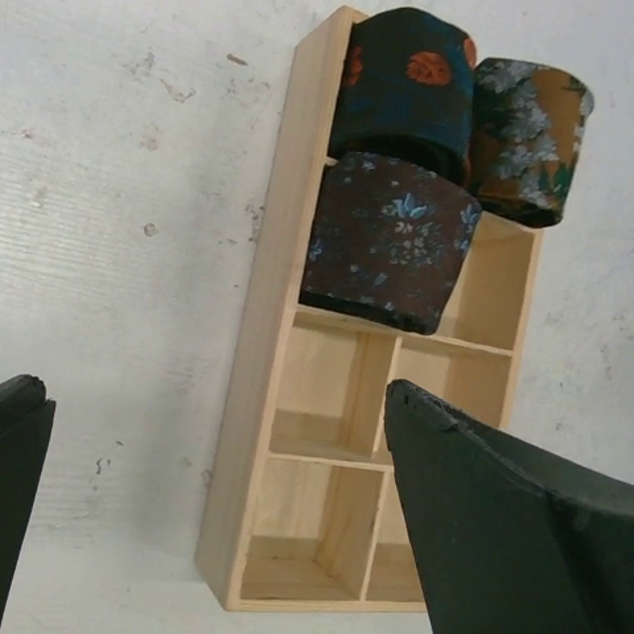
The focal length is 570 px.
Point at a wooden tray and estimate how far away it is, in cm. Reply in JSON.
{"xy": [304, 551], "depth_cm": 35.3}
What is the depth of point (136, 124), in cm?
30.6
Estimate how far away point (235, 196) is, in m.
0.328
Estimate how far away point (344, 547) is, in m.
0.331
